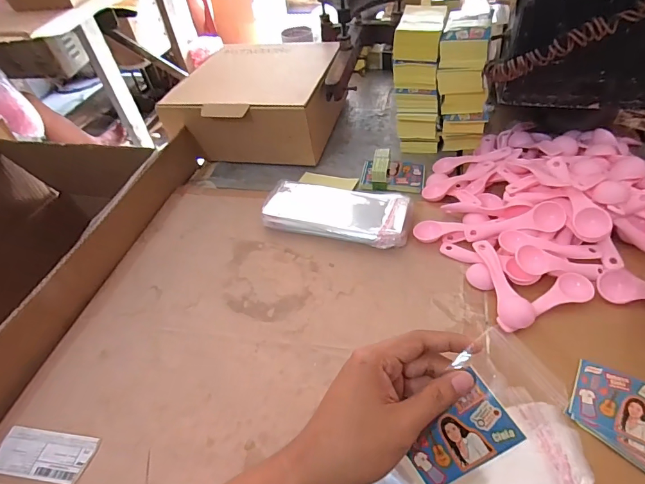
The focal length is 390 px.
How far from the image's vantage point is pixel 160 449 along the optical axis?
0.367m

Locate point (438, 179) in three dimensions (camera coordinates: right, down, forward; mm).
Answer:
(174, -93, 576)

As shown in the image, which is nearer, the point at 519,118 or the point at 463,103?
the point at 463,103

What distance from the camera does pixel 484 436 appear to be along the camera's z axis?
0.279 meters

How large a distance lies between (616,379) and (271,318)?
347 mm

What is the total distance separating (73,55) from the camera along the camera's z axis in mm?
2099

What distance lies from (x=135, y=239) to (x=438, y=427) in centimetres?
46.3

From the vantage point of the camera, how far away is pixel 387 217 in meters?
0.493

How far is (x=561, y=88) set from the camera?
1.582 ft

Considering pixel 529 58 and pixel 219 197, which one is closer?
pixel 529 58

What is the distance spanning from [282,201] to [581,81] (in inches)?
16.13

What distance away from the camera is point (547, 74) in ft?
1.559

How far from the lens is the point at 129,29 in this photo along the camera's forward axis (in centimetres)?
242.3

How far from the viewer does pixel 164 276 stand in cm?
51.1

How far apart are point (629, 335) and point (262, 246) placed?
42.7cm

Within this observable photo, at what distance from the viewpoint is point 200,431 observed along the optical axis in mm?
372

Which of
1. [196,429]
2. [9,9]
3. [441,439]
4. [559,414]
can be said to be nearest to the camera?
[441,439]

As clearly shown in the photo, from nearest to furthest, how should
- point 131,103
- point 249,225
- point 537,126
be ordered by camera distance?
point 249,225, point 537,126, point 131,103

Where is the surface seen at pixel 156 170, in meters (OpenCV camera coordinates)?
(-0.243, -0.106, 0.594)

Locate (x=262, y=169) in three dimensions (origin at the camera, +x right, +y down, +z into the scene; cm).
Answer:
(-9.8, -11.9, 65.5)

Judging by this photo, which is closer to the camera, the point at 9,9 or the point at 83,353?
the point at 83,353

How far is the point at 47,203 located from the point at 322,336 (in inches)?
30.19

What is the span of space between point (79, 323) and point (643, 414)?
586 mm
